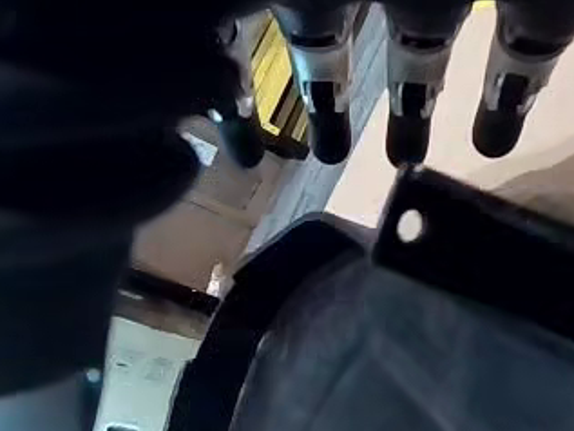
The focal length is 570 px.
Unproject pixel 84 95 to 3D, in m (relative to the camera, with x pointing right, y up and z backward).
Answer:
(-0.021, 0.013, -0.063)

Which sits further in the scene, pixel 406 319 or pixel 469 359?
pixel 406 319

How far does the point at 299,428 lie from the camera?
17.8 cm

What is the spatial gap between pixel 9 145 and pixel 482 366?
10.3 centimetres

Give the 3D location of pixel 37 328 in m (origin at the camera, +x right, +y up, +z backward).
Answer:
(-0.031, -0.014, -0.073)

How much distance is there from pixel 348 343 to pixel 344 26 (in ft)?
0.322

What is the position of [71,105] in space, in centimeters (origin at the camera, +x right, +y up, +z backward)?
(-2.3, 1.2, -6.4)

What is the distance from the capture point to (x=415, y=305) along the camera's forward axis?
0.148m

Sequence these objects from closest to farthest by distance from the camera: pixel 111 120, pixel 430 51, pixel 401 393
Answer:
pixel 111 120, pixel 430 51, pixel 401 393

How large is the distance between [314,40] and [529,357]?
77mm

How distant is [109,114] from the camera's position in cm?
6.6

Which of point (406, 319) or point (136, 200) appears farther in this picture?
point (406, 319)

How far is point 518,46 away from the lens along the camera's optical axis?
0.342 feet

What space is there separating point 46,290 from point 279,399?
0.449 ft

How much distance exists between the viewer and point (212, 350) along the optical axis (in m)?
0.268

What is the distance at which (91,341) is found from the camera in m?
0.080

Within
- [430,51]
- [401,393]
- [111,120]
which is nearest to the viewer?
[111,120]

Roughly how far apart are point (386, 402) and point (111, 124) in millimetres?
110

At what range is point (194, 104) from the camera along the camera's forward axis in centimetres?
7.5

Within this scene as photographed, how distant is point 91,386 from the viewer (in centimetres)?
8.6

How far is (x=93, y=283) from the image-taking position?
0.075 m
